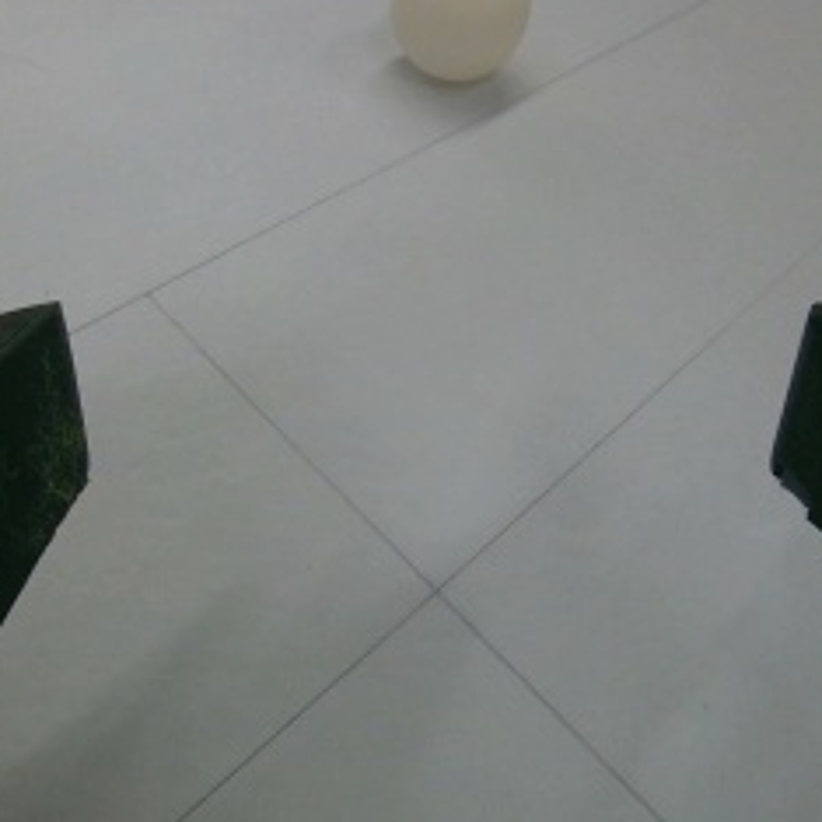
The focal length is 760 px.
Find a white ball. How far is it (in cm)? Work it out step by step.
Position in the image: (456, 19)
Endpoints: (397, 31), (522, 31)
Size in pixels = 522 - 397 = 125 px
Real size: about 3.5 cm
Distance from the camera = focal length * real size / size in pixels = 760 * 3.5 / 125 = 21.3 cm
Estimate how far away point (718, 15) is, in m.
0.27
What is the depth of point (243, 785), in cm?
11.5
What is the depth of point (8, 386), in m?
0.08
